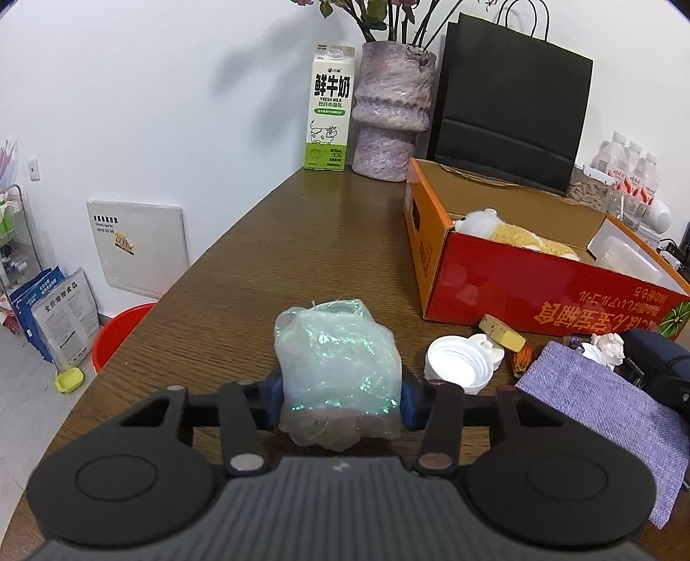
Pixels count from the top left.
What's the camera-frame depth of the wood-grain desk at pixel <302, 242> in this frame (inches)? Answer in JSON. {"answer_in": 12.3}
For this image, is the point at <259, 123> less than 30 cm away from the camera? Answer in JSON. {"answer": false}
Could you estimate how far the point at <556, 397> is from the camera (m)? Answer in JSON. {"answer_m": 0.156}
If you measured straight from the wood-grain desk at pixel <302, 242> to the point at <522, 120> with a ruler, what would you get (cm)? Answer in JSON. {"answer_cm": 43.2}
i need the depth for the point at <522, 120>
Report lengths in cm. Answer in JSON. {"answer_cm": 42.6}
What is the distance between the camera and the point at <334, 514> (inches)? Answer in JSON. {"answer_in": 1.8}
